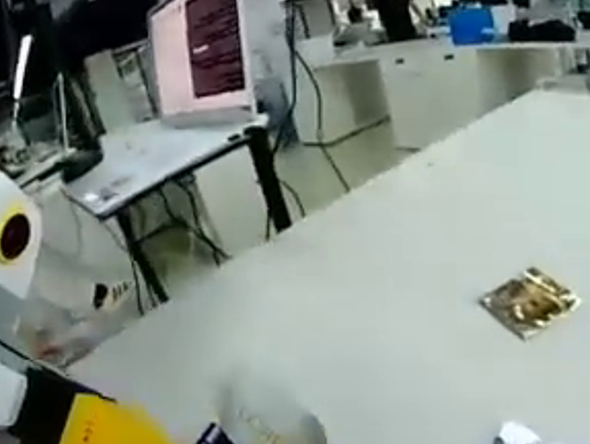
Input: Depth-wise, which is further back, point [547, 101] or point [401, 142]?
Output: point [401, 142]
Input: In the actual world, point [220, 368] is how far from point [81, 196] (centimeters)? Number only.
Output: 35.9
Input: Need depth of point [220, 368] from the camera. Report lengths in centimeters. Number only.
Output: 34.3
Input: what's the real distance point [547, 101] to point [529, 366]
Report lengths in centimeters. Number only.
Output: 80.6
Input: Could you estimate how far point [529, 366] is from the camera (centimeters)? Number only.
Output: 24.4
